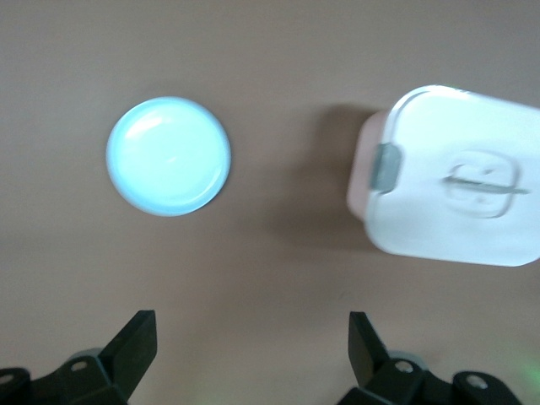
What depth does the camera see point [364, 102] at (millimeters)? Roughly is fine. Return JSON. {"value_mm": 575}
Based on this photo, what's the distance between point [364, 102] and point [376, 109] (millimeters)? Roughly is fine. Return JSON. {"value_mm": 27}
Estimate the distance from the camera to point [274, 375]. Measure in millimeters. Roughly is fine. Return JSON. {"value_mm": 661}
Point [268, 158]: less than 300mm from camera? Return JSON. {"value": false}
Which of point [83, 78] and point [376, 109] is the camera farther from? Return JSON. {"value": "point [376, 109]"}
So how far away from us is point [138, 225] in this picture (millimeters)? Roughly is fine. Return JSON. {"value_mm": 553}
